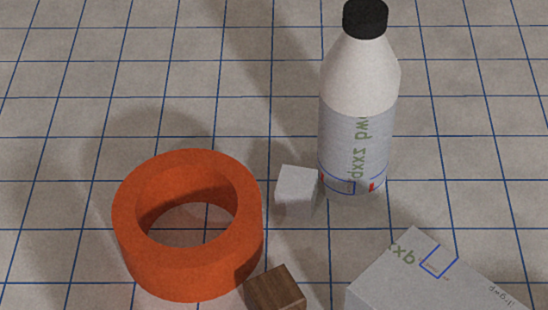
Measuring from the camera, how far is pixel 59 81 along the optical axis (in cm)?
70.5

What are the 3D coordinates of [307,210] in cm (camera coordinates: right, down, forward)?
(2.6, 4.4, 58.5)

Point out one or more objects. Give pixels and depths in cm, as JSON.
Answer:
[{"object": "cube", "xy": [295, 191], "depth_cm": 57.6}, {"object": "block", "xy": [275, 301], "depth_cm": 50.9}, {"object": "bottle", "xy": [357, 106], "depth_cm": 51.2}]

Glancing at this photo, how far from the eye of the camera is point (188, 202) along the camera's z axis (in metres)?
0.608

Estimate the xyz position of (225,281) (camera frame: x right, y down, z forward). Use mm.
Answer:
(-36, 92, 539)

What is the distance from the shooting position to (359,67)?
1.631 feet

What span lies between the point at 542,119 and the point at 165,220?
0.344 m

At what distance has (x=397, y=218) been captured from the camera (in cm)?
59.3

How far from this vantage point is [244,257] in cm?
53.6

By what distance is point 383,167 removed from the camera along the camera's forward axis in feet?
1.904

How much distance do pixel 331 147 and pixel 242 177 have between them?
71 mm

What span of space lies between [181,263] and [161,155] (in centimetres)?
10.2

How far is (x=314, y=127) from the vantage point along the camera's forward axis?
2.160 feet

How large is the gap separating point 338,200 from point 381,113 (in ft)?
0.342

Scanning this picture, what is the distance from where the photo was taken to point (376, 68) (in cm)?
49.9
